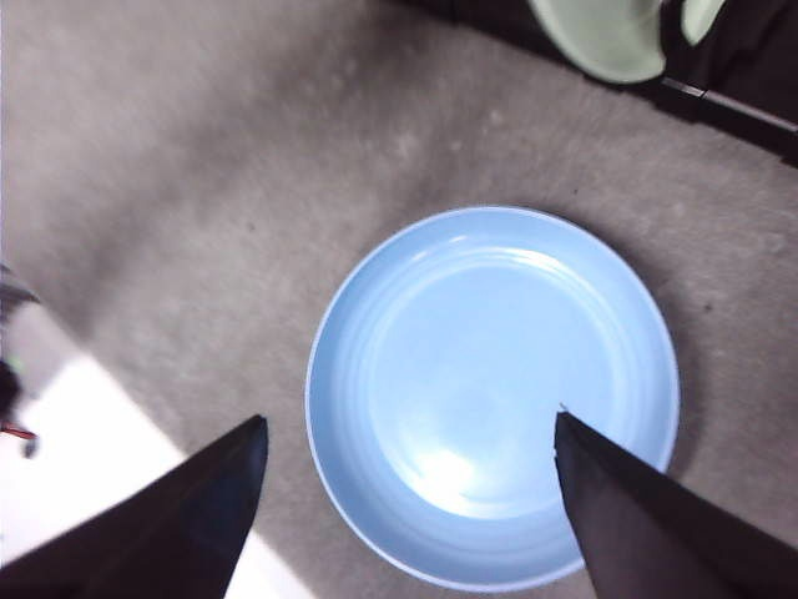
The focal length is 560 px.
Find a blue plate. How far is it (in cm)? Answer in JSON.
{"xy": [493, 393], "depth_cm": 30.9}
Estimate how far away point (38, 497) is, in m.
0.420
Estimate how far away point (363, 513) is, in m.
0.306
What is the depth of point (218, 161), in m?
0.441
